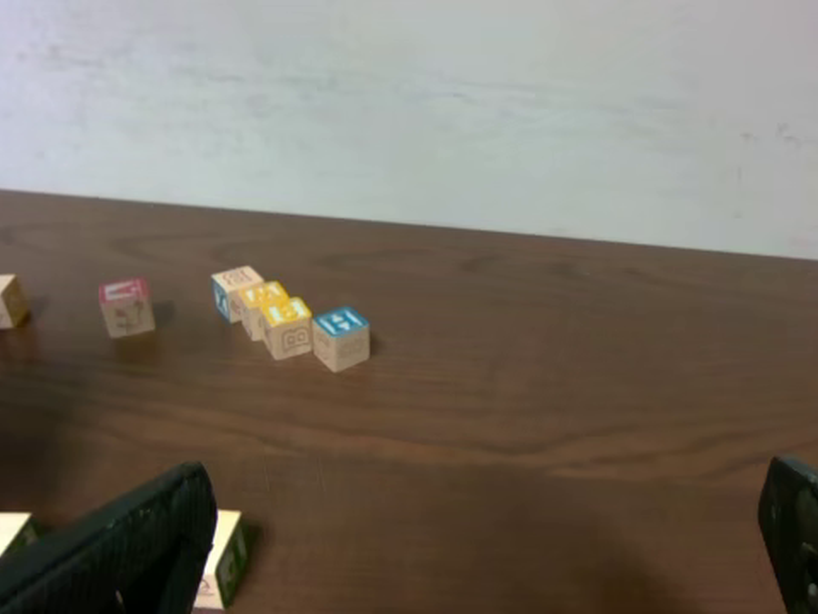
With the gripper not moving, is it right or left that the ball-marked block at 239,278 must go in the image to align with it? right
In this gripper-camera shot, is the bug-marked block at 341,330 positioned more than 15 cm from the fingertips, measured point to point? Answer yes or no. yes
